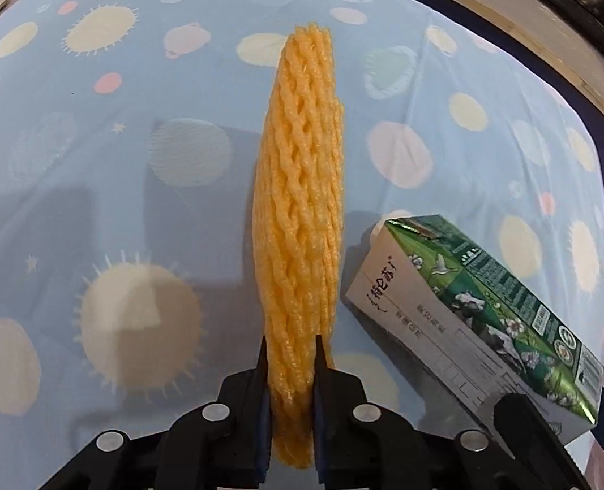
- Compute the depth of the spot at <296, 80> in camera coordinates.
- 8.9 cm.
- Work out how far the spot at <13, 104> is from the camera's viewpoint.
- 17.0 cm.
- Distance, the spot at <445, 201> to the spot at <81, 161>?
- 22.0 cm.
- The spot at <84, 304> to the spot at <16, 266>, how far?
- 5.1 cm.
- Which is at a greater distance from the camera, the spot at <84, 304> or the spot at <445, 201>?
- The spot at <445, 201>.
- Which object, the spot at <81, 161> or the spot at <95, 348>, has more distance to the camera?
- The spot at <81, 161>.
